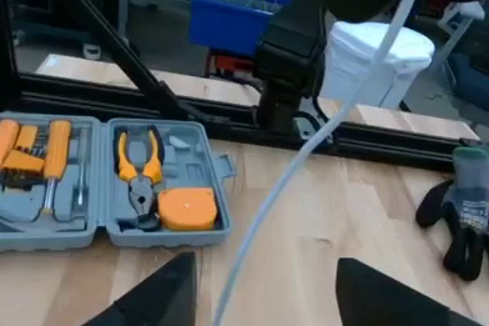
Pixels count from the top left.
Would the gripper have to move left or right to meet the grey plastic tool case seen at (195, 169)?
left
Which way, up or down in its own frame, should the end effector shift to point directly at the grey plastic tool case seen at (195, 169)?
down
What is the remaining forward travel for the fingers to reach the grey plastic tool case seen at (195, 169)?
35.7 cm
